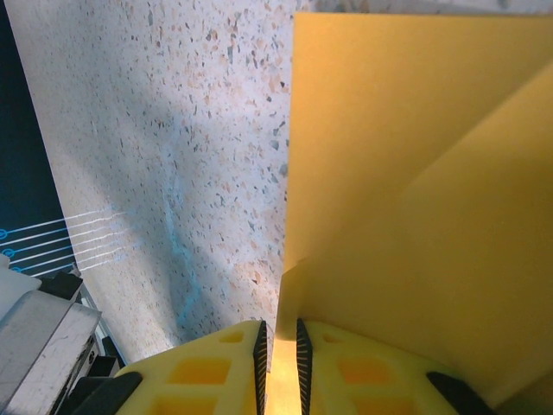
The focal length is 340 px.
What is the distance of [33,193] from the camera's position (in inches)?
21.52

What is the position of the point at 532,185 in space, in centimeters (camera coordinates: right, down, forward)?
(3.5, -0.4, 4.7)

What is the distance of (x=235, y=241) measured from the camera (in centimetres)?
11.8

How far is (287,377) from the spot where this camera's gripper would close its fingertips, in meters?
0.023

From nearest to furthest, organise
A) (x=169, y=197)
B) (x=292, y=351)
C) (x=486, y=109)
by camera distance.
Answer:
(x=486, y=109) → (x=292, y=351) → (x=169, y=197)

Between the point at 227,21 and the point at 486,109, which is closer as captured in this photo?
the point at 486,109

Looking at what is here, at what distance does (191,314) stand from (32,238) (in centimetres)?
54.6

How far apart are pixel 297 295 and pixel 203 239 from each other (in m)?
0.059

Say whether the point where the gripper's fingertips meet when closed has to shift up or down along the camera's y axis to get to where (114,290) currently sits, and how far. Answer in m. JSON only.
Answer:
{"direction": "down", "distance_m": 0.047}

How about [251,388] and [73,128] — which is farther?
[73,128]

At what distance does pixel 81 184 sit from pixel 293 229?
320 millimetres

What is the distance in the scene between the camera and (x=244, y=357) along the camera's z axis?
0.223 ft

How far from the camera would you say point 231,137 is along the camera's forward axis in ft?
0.337

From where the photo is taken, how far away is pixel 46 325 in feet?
0.315

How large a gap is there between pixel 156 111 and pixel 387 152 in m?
0.111

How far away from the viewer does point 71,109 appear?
0.279 m

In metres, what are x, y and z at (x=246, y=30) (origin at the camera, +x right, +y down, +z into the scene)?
(-0.008, -0.045, 0.084)

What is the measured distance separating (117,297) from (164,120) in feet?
0.877

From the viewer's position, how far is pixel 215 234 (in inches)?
5.04

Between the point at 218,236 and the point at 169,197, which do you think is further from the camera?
the point at 169,197

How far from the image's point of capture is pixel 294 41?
0.232ft

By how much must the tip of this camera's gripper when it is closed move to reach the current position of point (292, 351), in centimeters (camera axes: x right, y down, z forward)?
(0.3, 0.8, 0.9)

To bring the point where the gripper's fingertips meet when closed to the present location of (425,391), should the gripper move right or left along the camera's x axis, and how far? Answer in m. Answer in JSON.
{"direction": "right", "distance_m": 0.023}

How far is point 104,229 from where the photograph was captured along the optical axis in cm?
30.3

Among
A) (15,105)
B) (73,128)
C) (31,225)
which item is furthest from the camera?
(31,225)

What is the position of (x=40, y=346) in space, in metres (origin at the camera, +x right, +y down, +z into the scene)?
(-0.065, 0.037, 0.091)

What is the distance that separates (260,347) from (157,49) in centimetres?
11.1
